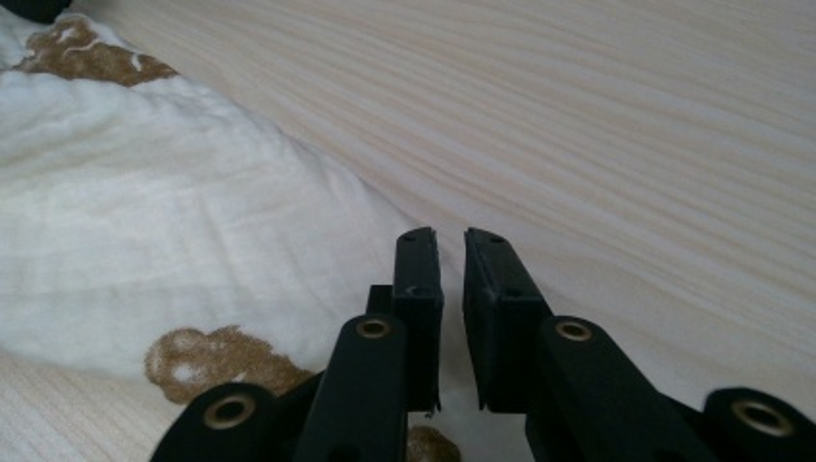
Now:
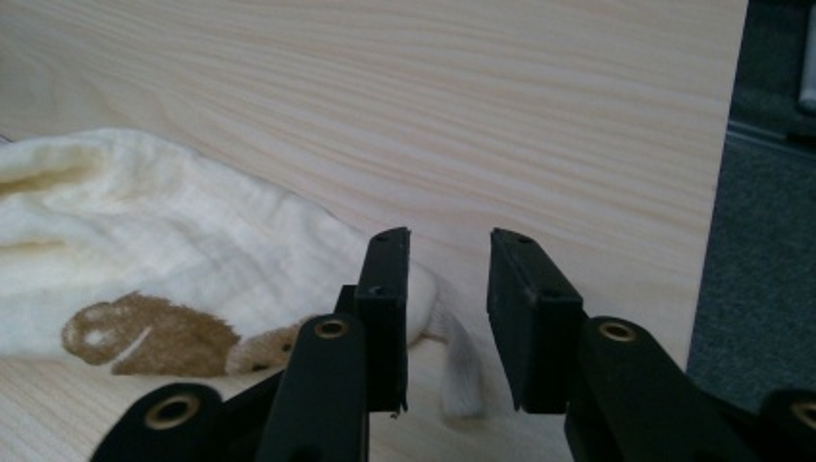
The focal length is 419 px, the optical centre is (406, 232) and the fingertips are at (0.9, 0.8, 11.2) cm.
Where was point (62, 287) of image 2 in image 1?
[135, 290]
